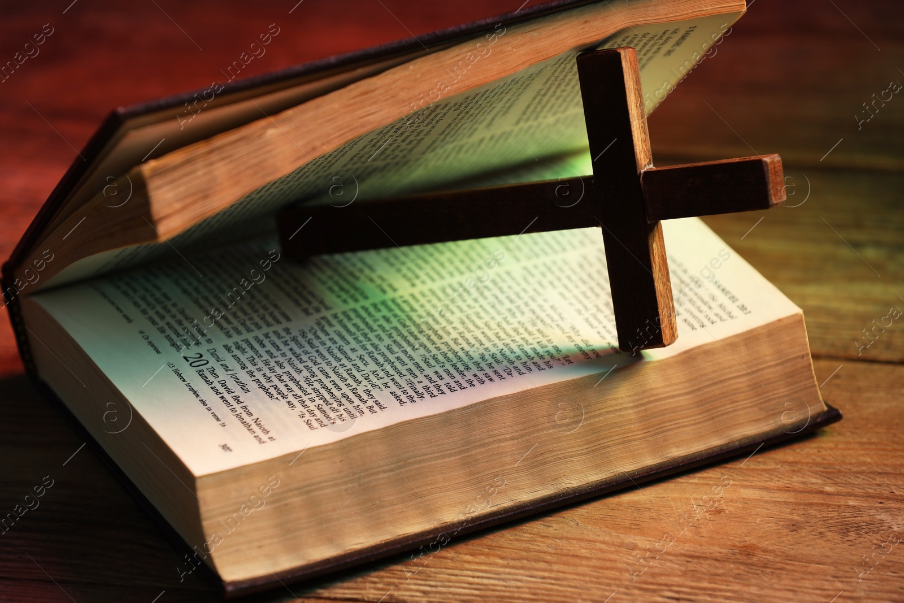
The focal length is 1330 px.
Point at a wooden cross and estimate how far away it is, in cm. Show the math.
Location: (555, 207)
Edges: (280, 232), (783, 182)
Size in the image = sqrt((783 - 280)^2 + (232 - 182)^2) = 505 px
Real size ≈ 16.5 cm
Distance from the camera = focal length * real size / size in the image = 1330 * 16.5 / 505 = 43.5 cm
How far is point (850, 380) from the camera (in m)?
0.50
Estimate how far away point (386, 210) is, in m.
0.47
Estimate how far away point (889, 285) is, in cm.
56.6
